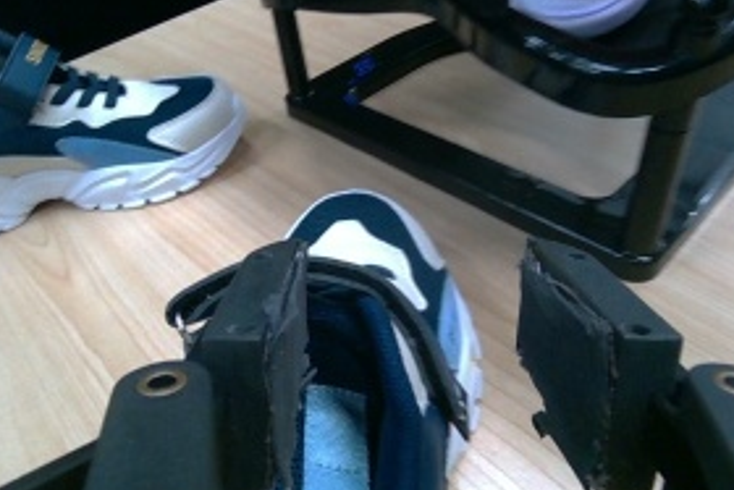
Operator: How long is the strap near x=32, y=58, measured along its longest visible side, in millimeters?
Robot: 54 mm
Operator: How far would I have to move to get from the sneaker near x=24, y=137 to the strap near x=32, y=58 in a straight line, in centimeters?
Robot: 4.4 cm
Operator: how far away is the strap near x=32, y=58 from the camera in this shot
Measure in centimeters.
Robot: 31.3 cm
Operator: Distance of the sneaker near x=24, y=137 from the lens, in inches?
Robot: 12.5 in
